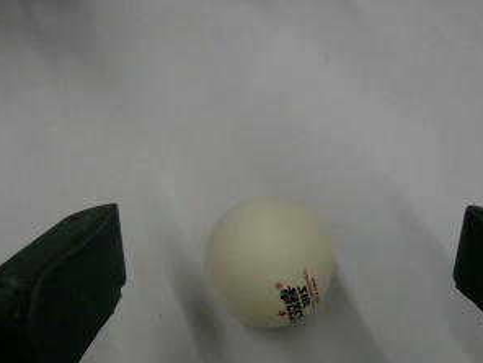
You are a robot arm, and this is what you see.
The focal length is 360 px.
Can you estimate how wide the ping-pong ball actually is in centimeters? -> 3.8 centimetres
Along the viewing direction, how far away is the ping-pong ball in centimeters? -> 9.4 centimetres
